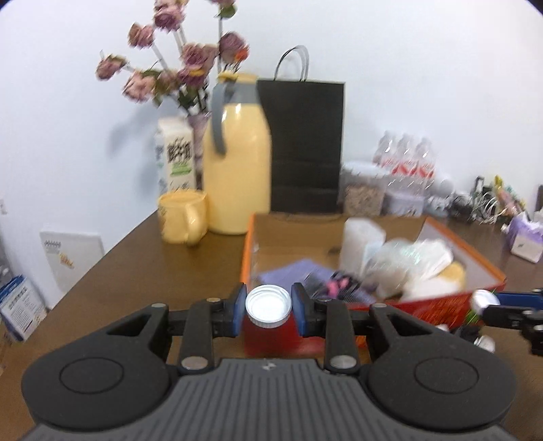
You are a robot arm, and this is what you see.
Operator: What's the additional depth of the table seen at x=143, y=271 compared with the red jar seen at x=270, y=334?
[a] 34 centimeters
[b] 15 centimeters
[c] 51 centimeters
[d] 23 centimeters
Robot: b
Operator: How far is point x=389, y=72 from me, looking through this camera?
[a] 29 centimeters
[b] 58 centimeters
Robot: b
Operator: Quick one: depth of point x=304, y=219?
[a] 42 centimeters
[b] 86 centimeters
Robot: a
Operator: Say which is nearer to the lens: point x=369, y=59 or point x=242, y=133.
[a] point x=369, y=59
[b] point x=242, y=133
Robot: b
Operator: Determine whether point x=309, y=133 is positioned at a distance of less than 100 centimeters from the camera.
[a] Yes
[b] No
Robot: a
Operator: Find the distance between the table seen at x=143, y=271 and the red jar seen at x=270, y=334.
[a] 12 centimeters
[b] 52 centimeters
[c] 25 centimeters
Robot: c
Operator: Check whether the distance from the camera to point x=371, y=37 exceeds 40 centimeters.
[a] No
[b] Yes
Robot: b
